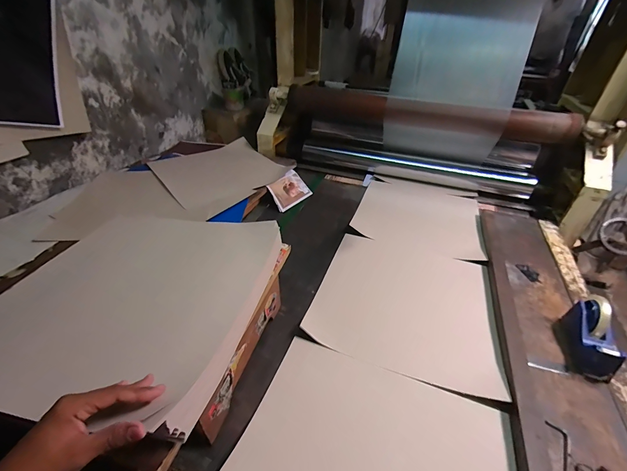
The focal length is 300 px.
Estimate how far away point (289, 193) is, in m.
1.19
